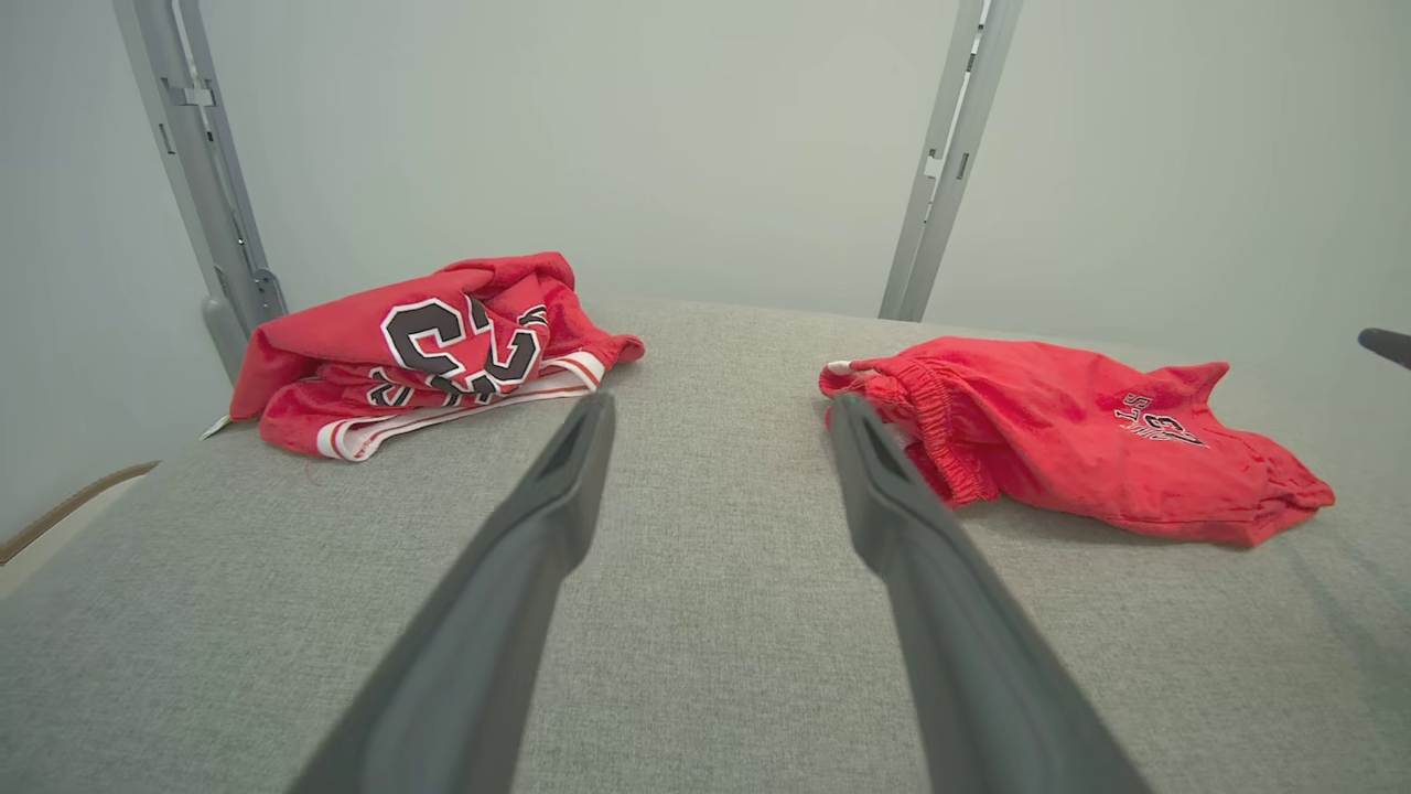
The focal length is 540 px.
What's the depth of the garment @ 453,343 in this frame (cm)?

The camera is 31.9 cm from the garment @ 453,343.

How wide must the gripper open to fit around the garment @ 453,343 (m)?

Approximately 0.086 m.

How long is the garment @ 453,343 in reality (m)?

Roughly 0.225 m at its longest.

